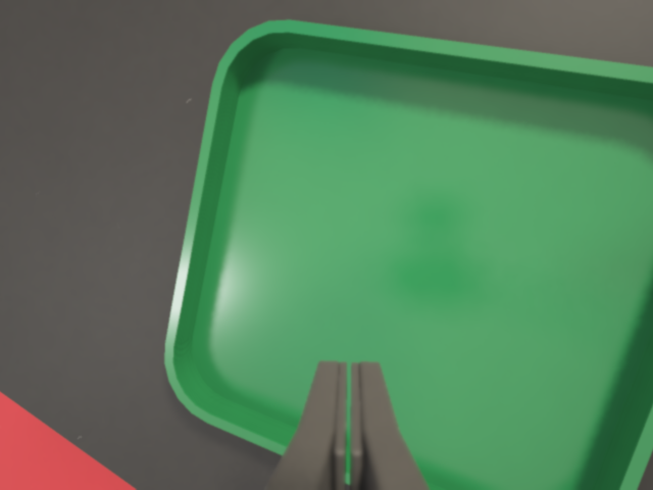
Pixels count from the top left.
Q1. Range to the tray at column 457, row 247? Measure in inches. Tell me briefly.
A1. Around 6.9 in.

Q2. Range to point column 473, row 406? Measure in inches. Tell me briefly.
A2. Around 7.1 in.

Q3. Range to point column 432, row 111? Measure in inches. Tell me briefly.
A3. Around 6.9 in.

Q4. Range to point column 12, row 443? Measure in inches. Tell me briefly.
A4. Around 49.0 in.

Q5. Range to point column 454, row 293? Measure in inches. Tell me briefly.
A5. Around 7.0 in.

